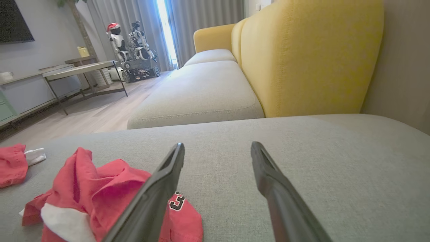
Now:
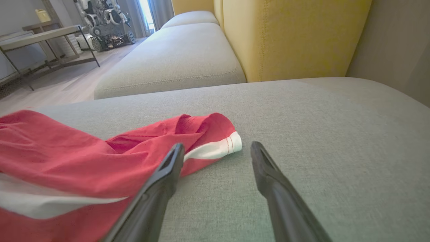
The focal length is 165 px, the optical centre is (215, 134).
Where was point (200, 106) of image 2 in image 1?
[226, 139]
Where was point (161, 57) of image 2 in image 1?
[187, 93]
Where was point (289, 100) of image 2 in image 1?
[307, 136]
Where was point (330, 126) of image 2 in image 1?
[347, 162]
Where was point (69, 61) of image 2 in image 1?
[100, 90]
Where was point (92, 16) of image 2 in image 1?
[124, 52]
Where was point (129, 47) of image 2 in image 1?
[154, 80]
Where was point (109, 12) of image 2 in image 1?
[139, 50]
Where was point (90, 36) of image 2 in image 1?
[120, 69]
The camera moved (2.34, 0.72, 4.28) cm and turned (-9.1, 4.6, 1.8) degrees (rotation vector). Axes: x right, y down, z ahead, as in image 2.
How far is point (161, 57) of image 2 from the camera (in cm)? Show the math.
Match in image 1: (187, 93)
Lens distortion: small
Corrected for the turn = (187, 93) rotated by (9.1, -4.6, -1.8) degrees = (169, 64)
Parallax in x = 169 − 161 = 8 px, too small to triangulate
Depth ≈ 65.1 cm
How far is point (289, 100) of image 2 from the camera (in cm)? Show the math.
Match in image 1: (307, 136)
Lens distortion: small
Corrected for the turn = (307, 136) rotated by (9.1, -4.6, -1.8) degrees = (291, 107)
Parallax in y = 107 − 100 = 7 px, too small to triangulate
Depth ≈ 30.2 cm
